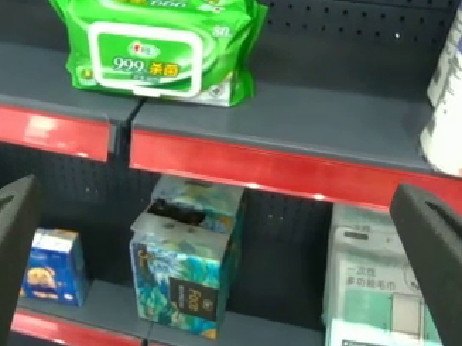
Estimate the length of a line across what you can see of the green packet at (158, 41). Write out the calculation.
Physical size ≈ 18.1 cm
Endpoints: (69, 33), (250, 50)
Apparent size = √((250 - 69)² + (50 - 33)²) = 182 px
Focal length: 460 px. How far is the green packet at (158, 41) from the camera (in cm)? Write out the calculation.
Distance = focal length · physical size / apparent size = 460 · 18.1 / 182 = 45.7 cm
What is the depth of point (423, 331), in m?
0.672
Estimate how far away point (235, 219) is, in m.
0.657
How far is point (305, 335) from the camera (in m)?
0.733
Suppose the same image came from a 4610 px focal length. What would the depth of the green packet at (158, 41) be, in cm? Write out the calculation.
Distance = focal length · physical size / apparent size = 4610 · 18.1 / 182 = 458.5 cm
